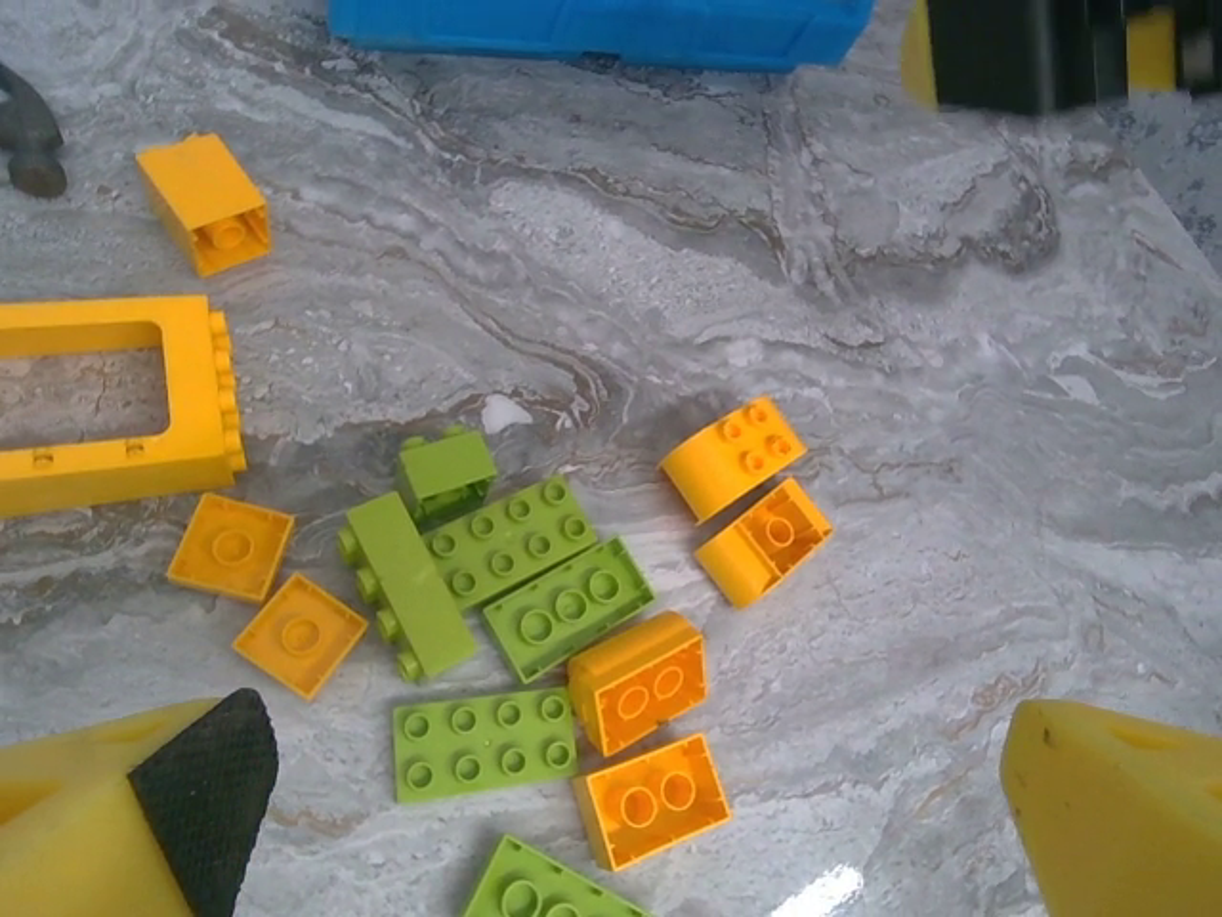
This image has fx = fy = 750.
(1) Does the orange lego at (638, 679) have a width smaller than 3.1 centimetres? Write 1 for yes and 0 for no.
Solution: 0
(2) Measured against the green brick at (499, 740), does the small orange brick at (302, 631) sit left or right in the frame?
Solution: Left.
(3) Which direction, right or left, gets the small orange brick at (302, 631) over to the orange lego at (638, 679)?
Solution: Right.
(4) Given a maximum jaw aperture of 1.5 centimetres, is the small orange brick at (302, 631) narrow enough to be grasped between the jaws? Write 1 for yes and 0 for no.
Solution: 0
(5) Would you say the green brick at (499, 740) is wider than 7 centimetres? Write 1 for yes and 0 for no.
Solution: 0
